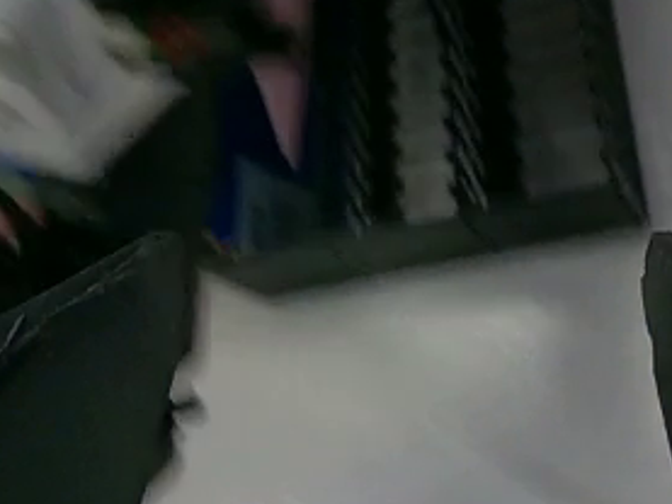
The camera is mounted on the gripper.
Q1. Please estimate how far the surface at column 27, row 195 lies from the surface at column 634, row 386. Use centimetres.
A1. 33.7 centimetres

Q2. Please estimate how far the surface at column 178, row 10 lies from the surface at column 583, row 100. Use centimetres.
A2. 32.2 centimetres

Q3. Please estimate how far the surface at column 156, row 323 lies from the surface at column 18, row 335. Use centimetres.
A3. 3.7 centimetres

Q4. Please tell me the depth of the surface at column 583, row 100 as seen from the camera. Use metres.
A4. 0.543 metres

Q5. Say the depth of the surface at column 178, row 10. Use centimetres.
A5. 28.5 centimetres

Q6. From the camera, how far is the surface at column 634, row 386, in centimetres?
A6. 50.2 centimetres

